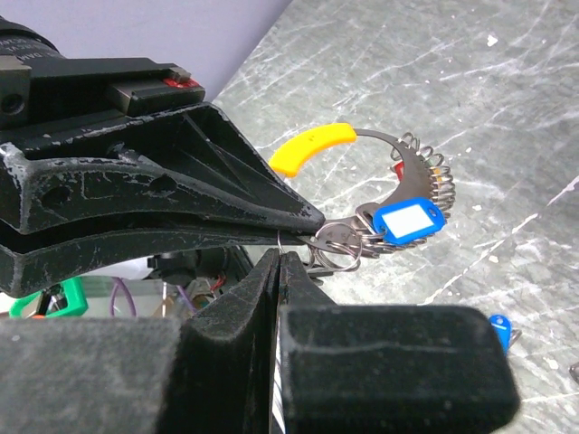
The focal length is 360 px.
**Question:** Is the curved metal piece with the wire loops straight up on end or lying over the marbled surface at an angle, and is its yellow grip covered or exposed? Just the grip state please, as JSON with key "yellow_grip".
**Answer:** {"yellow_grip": "exposed"}

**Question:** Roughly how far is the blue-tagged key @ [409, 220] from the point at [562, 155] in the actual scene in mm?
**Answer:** 294 millimeters

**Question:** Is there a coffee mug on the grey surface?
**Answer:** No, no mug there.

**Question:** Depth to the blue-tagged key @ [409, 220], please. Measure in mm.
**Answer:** 183 millimeters

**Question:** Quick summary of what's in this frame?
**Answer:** Black gripper fingers are over a grey marbled surface, at a curved metal piece with a yellow grip, many small wire loops and a blue tag with a white label.

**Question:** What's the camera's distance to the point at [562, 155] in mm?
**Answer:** 367 millimeters

